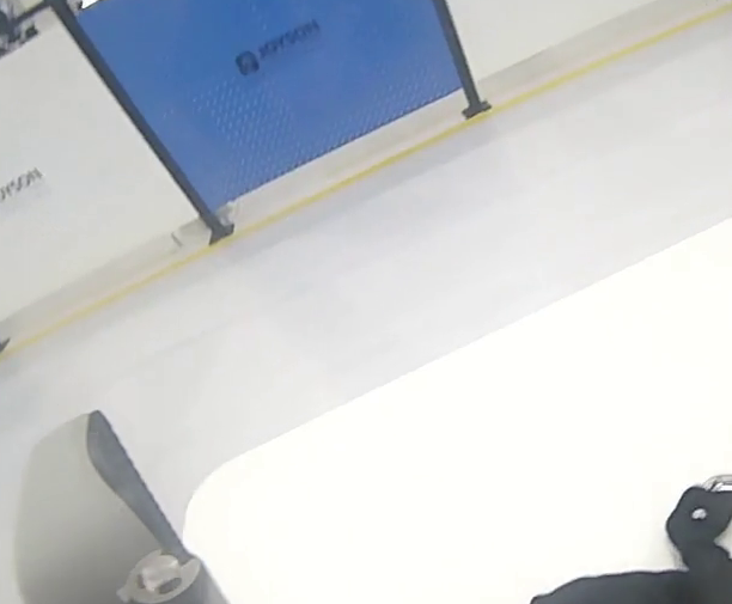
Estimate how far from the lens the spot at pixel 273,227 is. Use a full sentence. Looking through the camera, the spot at pixel 273,227 is about 3.13 m away.
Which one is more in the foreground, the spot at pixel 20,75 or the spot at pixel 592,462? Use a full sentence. In the depth comparison of the spot at pixel 20,75 and the spot at pixel 592,462, the closer one is the spot at pixel 592,462.
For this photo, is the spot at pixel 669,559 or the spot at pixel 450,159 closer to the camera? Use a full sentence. Depth-wise, of the spot at pixel 669,559 and the spot at pixel 450,159, the nearer is the spot at pixel 669,559.
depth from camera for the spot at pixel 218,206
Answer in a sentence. The camera's distance to the spot at pixel 218,206 comes out to 3.28 m.
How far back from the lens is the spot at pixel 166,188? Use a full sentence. Measured from the camera, the spot at pixel 166,188 is 3.19 m away.
